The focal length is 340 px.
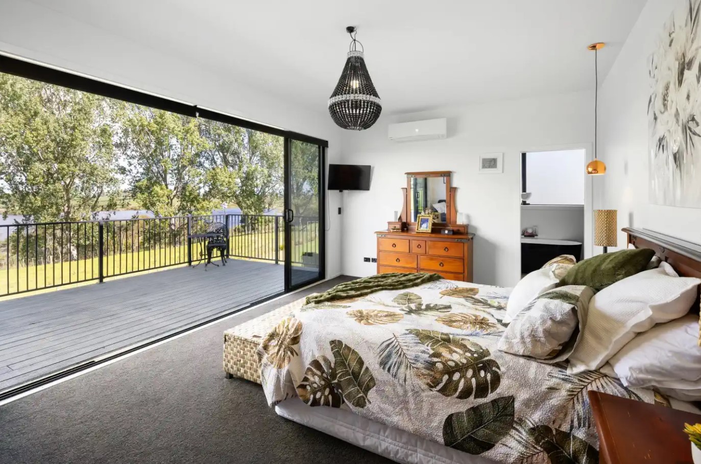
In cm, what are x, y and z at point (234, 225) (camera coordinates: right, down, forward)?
(-253, -14, 748)

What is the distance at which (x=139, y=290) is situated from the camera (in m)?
4.88

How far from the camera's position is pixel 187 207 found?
7.23 m

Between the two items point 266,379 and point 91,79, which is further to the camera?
point 91,79

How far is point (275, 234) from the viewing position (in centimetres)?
689

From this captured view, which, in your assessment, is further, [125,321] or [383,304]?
[125,321]

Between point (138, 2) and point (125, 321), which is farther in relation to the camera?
point (125, 321)

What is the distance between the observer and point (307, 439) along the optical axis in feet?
6.14

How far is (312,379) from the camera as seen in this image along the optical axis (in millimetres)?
1835

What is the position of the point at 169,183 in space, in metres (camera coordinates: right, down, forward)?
(-3.72, -0.99, 7.04)

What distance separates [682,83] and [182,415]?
316cm

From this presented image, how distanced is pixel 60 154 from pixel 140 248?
6.22ft

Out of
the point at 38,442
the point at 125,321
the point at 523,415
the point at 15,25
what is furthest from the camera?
the point at 125,321

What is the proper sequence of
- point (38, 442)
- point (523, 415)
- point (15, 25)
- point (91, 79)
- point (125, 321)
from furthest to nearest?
point (125, 321)
point (91, 79)
point (15, 25)
point (38, 442)
point (523, 415)

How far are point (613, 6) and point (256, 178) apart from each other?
695 centimetres

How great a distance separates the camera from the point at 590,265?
6.09ft

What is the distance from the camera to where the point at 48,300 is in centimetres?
427

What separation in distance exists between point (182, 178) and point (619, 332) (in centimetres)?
754

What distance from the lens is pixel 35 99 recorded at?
525cm

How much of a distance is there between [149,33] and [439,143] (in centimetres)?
366

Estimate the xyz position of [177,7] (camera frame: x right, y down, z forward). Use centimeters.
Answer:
(-119, -155, 236)

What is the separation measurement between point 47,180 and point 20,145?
1.90ft

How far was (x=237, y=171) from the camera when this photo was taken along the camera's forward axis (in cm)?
776
